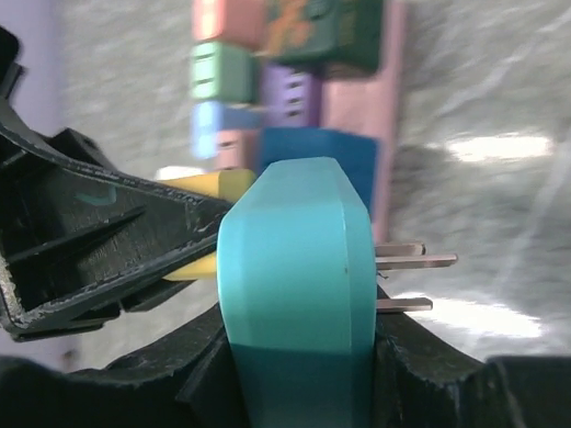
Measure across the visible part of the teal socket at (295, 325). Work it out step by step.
Real size ≈ 3.0 cm
Edge pixels: (225, 325), (375, 325)
Size in the image = 375 - 225 = 150 px
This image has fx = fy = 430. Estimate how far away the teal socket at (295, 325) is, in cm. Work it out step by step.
Distance = focal length × real size / size in the image = 430 × 3.0 / 150 = 8.6 cm
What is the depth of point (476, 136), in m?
0.279
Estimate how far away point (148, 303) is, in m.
0.201
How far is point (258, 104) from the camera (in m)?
0.353
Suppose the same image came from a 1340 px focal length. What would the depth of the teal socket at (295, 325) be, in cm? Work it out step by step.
Distance = focal length × real size / size in the image = 1340 × 3.0 / 150 = 26.8 cm
